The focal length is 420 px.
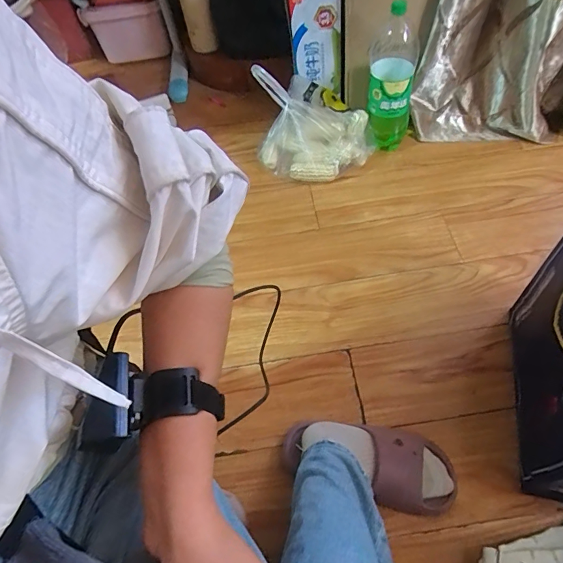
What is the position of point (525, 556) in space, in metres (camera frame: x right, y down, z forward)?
(0.318, 0.357, 0.544)

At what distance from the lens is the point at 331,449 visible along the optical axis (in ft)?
1.935

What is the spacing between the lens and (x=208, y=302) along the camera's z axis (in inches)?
13.60

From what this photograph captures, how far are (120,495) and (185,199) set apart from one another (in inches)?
10.08

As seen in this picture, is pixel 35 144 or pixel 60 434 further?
pixel 60 434

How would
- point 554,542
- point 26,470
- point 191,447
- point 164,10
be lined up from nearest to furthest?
point 26,470, point 191,447, point 554,542, point 164,10

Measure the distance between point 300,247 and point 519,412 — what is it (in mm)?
508

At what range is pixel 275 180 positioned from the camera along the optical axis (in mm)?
1036

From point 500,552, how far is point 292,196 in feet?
2.539

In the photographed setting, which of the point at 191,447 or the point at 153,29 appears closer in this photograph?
the point at 191,447

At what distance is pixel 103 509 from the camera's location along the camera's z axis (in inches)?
13.86

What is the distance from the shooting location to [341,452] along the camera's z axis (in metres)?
0.589

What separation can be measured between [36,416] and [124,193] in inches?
6.02

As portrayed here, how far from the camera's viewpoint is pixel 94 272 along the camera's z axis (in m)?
0.252

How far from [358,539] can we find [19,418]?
1.198 ft

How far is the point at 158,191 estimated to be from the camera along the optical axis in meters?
0.253

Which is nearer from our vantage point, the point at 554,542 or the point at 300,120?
the point at 554,542

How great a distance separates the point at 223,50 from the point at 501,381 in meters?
1.166

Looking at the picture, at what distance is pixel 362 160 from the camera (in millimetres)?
1007

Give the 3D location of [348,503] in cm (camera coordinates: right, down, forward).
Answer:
(8.2, 26.6, 50.7)

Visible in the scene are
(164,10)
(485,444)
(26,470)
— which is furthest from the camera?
(164,10)

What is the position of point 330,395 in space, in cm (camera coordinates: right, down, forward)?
(8.6, 20.1, 74.2)

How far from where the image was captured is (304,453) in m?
0.601
